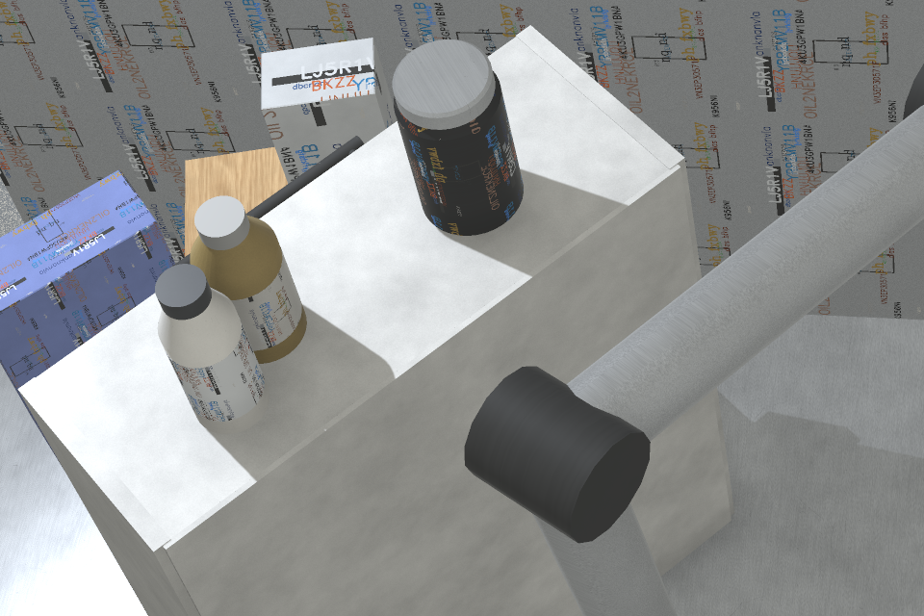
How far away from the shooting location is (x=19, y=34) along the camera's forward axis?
2.35m

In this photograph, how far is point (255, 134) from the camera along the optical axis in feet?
7.97

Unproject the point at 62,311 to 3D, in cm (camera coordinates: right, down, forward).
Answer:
(-30.9, 0.3, 189.6)

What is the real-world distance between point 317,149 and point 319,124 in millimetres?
33

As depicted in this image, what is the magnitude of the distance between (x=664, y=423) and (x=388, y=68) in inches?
45.45

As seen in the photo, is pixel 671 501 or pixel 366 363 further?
pixel 671 501

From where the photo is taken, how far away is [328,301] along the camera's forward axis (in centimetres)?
152.6

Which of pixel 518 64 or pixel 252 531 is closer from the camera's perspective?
pixel 252 531

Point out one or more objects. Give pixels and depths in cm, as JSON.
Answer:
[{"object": "jar", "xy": [457, 137], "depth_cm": 145.0}]

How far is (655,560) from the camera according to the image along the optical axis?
6.129 ft

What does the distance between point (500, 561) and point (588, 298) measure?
9.40 inches

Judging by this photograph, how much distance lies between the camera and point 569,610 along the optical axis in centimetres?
182.8

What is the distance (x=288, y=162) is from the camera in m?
2.04

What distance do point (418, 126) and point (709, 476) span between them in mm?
496

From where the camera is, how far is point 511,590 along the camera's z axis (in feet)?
5.74

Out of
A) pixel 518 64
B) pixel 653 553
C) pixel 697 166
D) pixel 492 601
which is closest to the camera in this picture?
pixel 518 64

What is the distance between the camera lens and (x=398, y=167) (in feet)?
5.17

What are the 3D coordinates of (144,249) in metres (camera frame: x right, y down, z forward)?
(-0.245, -0.045, 1.899)
